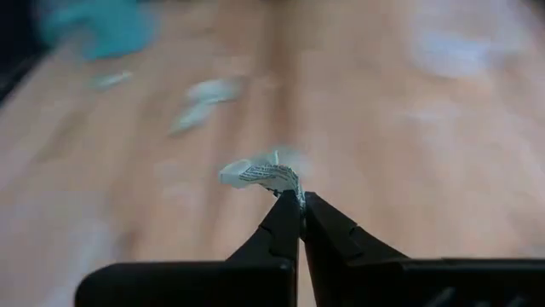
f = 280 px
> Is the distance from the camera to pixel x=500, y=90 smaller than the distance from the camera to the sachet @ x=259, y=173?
No.
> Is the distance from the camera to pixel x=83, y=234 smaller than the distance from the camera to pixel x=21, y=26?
Yes.
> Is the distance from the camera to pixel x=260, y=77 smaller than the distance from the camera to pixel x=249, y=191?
No.
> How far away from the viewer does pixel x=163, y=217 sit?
25.6 cm.
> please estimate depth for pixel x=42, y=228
26.2 cm.
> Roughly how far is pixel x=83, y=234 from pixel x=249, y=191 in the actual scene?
15.9 cm.
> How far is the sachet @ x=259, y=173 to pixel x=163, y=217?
18.5 cm.
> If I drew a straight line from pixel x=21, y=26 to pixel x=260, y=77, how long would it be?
48.8 cm.
